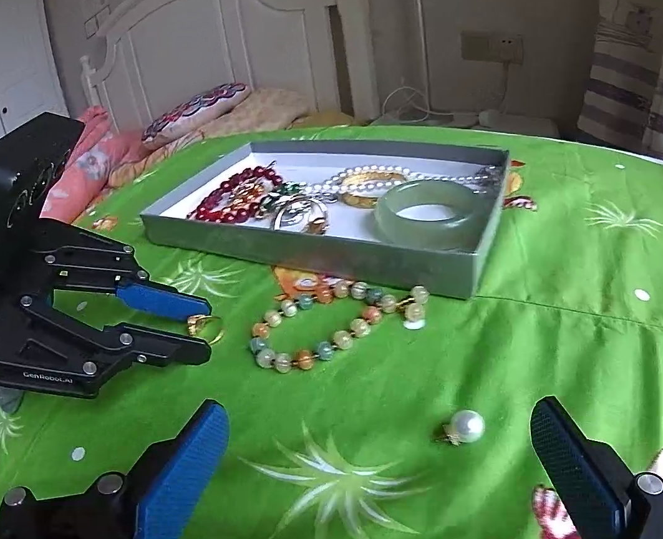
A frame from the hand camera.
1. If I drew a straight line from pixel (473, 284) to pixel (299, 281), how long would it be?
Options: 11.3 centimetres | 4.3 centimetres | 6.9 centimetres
11.3 centimetres
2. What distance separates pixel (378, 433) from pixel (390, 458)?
1.4 centimetres
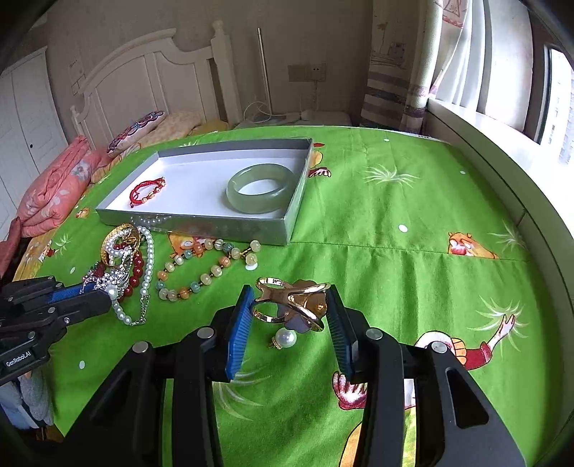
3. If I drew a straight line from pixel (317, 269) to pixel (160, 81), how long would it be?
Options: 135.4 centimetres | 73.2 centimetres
135.4 centimetres
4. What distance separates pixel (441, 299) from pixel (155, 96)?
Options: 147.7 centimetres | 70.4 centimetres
147.7 centimetres
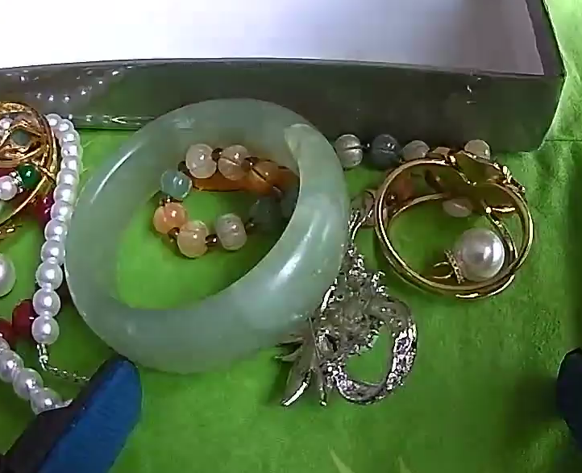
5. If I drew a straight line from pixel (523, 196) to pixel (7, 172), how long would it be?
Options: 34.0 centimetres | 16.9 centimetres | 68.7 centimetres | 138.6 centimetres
16.9 centimetres
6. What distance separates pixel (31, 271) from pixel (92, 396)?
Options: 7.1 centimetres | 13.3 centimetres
7.1 centimetres
